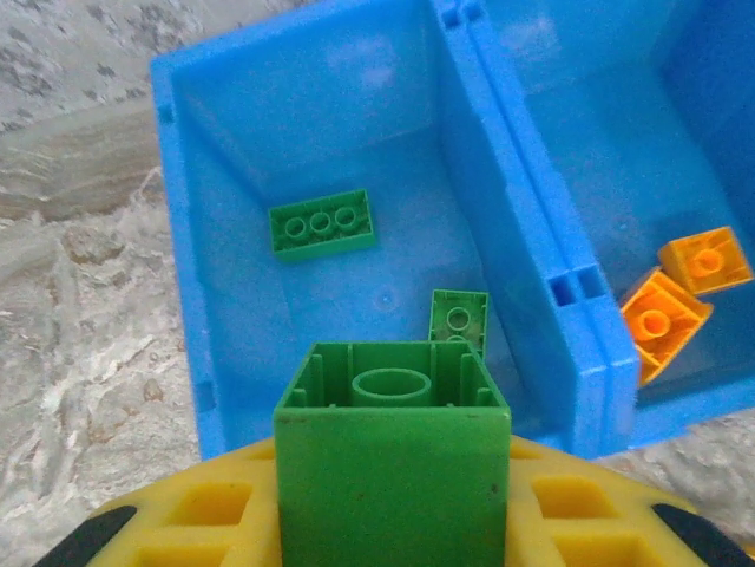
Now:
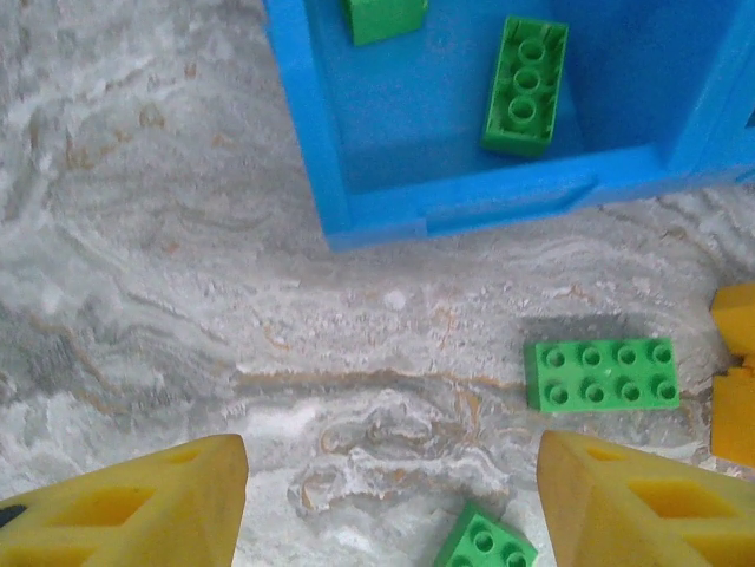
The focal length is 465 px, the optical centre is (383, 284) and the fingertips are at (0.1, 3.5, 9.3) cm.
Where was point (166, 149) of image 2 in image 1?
[165, 420]
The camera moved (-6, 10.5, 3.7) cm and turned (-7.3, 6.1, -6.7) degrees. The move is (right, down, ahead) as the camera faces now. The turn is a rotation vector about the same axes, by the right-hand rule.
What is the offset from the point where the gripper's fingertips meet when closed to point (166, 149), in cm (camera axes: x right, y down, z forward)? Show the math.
In image 1: (165, 420)
Lens distortion: small
Without the rotation = (165, 420) rotated by (7.3, -6.1, 6.7) degrees = (96, 334)
Parallax in y = 334 - 149 = 185 px
Pixels from centre = 334 - 284 = 50 px
Depth = (focal length · move down - pixels from centre · move ahead) / parallax = (465 · 10.5 - 50 · 3.7) / 185 = (4882.5 - 185) / 185 = 4697.5 / 185 = 25.4 cm
Right of the camera = (x - centre x) · depth / focal length = (166 - 383) · 25.4 / 465 = -11.9 cm
Down from the camera = (y - centre y) · depth / focal length = (149 - 284) · 25.4 / 465 = -7.4 cm
From the fingertips = (right, down, depth) - fingertips = (-11.9, -7.4, 25.4) - (0.1, 3.5, 9.3) = (-12.0, -10.9, 16.1) cm
Between the fingers? no
